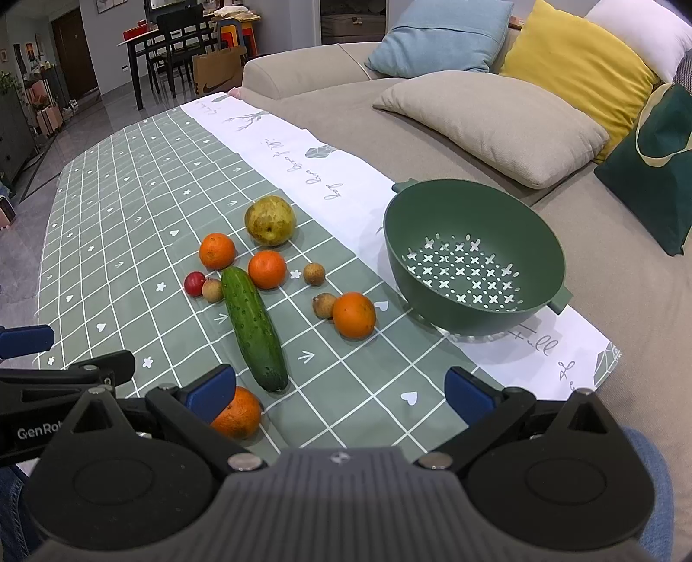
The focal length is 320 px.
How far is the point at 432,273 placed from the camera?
0.367m

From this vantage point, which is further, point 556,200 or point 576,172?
point 576,172

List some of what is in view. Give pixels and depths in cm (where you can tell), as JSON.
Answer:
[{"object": "beige sofa", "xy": [346, 115], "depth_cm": 65.5}, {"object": "cucumber", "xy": [253, 329], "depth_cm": 28.4}, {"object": "dark green tote bag", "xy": [653, 169]}]

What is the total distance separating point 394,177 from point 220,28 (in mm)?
2743

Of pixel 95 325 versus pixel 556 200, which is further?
pixel 556 200

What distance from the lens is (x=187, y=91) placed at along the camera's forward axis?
2.333 meters

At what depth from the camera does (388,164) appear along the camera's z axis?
51.7 centimetres

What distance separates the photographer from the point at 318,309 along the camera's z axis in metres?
0.320

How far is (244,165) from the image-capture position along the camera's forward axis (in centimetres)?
53.2

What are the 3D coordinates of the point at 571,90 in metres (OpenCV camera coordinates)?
(0.574, -0.506, 0.539)

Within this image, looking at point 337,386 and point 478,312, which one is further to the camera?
point 337,386

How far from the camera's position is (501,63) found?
0.712 meters

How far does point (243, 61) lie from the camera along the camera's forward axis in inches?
78.22

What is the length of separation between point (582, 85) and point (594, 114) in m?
0.083

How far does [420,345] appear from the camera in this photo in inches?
12.20

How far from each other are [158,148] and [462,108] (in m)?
0.669

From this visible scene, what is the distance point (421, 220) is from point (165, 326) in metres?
0.319

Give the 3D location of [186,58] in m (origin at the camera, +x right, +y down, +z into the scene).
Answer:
(-1.409, -2.110, 2.103)
